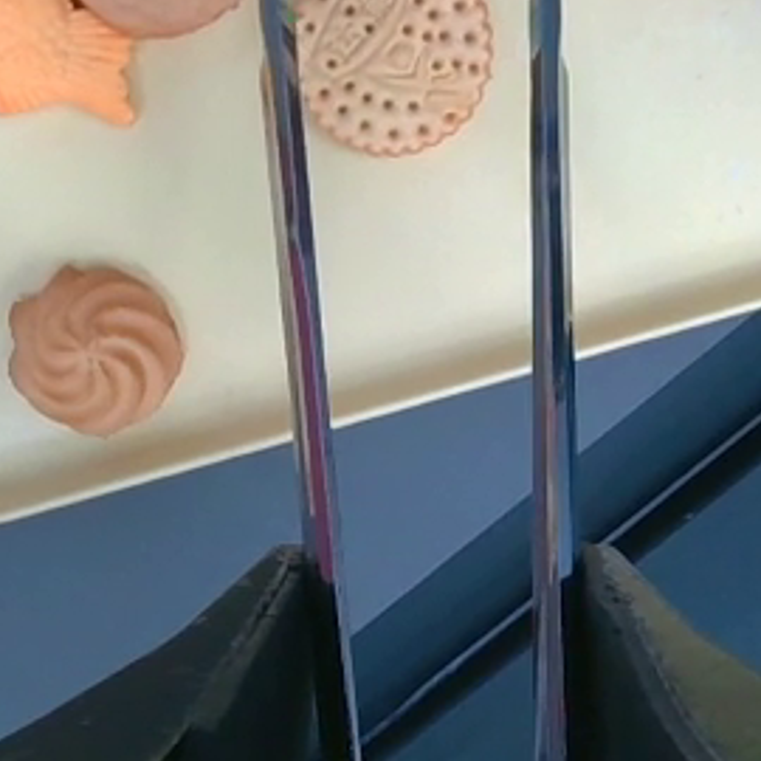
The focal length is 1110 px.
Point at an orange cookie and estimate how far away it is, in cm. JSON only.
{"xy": [396, 21], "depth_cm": 24.9}
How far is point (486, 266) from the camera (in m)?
0.282
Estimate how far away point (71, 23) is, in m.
0.242
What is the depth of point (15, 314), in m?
0.267
